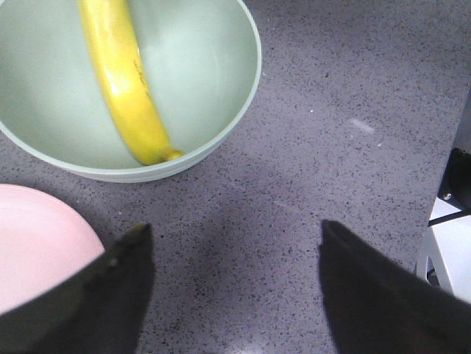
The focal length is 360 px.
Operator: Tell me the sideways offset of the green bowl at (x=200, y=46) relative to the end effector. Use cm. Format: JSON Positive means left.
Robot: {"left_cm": 2.9}
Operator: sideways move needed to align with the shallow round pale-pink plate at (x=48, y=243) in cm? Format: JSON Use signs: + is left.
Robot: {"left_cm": 14.5}
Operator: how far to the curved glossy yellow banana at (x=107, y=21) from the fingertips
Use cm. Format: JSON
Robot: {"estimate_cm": 23.9}
